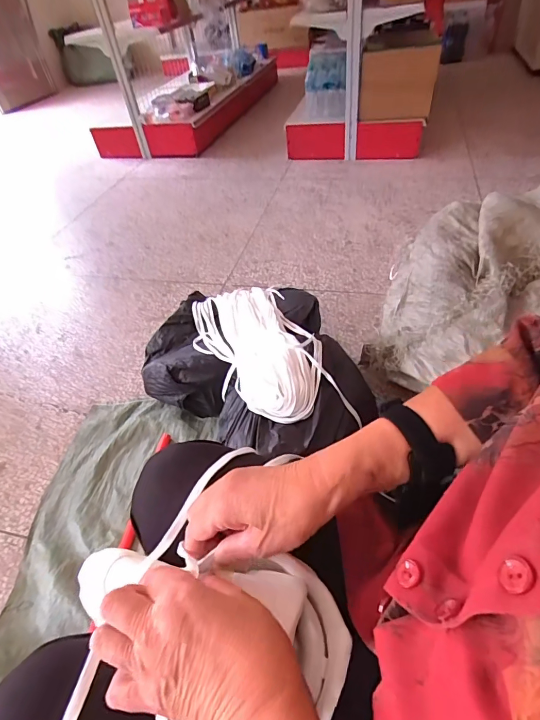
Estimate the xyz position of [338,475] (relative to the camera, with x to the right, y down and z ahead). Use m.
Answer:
(0.051, 0.086, 0.296)

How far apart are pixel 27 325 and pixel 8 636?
103.9cm

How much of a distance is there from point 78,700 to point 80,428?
0.89 meters

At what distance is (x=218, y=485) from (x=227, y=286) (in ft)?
4.09

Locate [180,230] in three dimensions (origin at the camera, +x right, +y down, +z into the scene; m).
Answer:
(-0.417, -0.603, 1.863)

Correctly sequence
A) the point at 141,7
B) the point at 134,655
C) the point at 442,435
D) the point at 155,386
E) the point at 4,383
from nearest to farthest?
the point at 134,655
the point at 442,435
the point at 155,386
the point at 4,383
the point at 141,7

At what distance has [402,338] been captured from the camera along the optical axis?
35.92 inches

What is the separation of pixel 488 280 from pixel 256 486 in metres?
0.70

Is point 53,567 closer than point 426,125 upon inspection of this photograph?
Yes

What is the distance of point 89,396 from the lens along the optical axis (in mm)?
1155

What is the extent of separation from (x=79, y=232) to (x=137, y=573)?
1933 millimetres

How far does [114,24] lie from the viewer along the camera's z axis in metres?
2.19

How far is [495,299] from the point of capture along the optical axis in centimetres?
77.5

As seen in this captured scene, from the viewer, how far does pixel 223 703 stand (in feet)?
0.73

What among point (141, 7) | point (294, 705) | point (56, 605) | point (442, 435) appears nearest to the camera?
point (294, 705)

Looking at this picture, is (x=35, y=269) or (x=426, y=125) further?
(x=426, y=125)

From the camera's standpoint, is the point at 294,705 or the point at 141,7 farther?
the point at 141,7

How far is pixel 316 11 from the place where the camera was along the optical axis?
2.11 meters

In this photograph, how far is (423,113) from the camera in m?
2.28

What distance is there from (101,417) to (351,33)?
2.22 metres

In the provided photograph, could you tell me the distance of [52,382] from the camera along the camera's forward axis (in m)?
1.21

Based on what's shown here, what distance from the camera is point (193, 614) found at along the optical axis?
245mm

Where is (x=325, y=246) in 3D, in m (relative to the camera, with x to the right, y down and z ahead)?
(0.233, -0.476, 1.672)
